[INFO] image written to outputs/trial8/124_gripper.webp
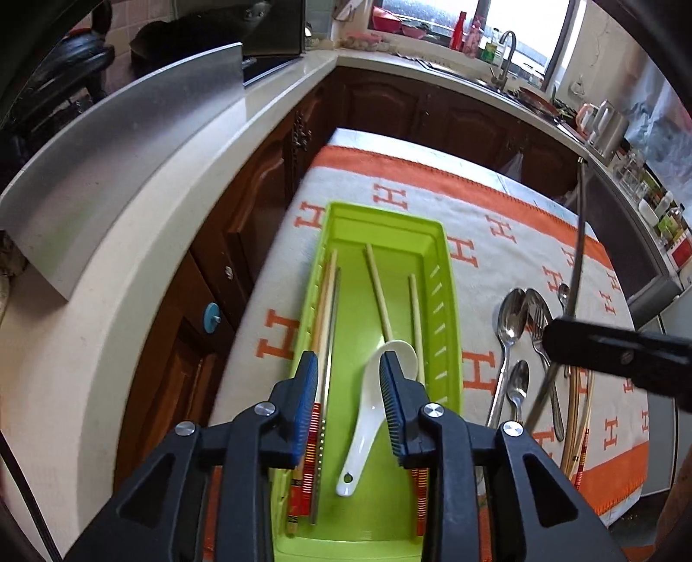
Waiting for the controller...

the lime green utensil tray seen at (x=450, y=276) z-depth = 21.5 cm
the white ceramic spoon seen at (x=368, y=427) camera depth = 17.9 cm
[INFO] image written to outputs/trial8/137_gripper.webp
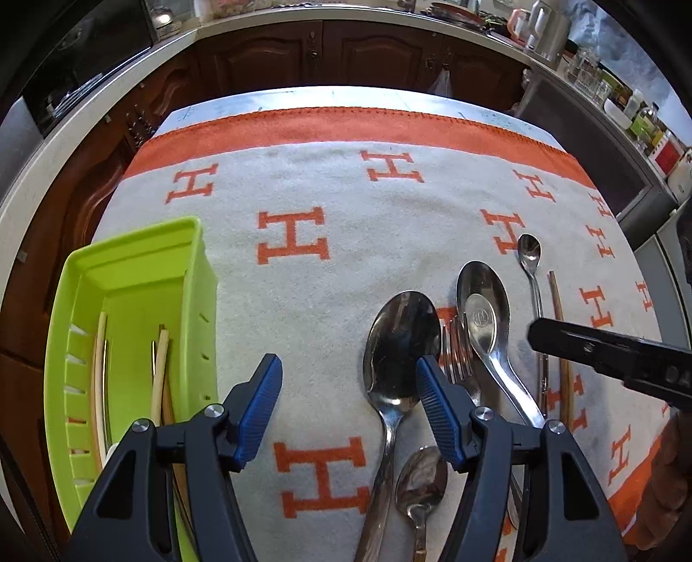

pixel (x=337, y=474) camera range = 11.3 cm
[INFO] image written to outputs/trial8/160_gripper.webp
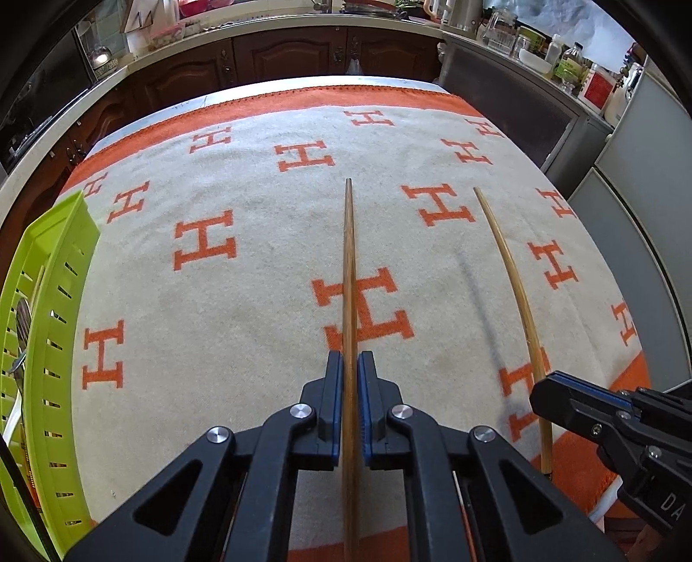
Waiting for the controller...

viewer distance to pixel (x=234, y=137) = 22.3 cm
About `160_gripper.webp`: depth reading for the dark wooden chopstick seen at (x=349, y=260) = 15.5 cm
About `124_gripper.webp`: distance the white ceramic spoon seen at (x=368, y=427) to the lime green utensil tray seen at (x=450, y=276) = 14.0 cm
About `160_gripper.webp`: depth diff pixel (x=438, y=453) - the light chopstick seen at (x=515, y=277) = -7.1 cm
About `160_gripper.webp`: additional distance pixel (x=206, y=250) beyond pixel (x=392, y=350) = 2.2 cm
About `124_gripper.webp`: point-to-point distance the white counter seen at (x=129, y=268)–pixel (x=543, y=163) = 126.4 cm
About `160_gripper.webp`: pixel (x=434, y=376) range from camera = 12.9 cm
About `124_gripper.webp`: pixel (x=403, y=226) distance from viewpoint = 25.9 cm
